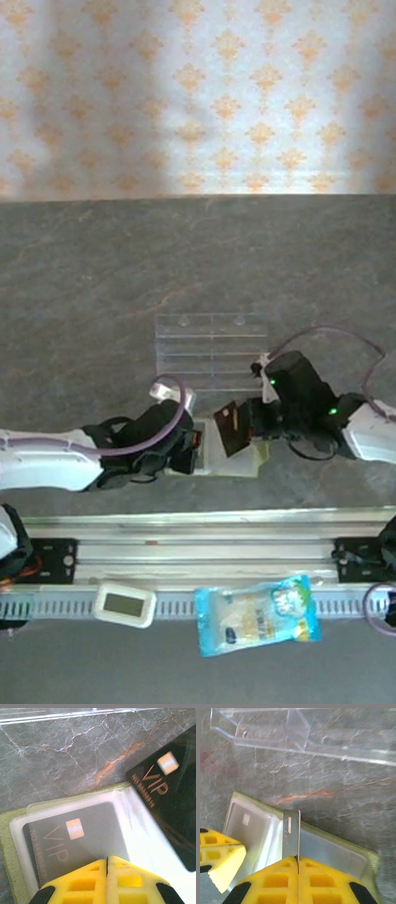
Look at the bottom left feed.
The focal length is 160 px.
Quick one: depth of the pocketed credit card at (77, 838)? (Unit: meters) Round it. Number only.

0.10

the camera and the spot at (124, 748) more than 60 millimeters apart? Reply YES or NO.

YES

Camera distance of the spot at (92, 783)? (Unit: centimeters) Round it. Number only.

11

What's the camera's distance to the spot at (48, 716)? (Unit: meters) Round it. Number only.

0.11

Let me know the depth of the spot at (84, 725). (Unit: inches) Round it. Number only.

5

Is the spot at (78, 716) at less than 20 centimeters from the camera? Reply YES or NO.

YES

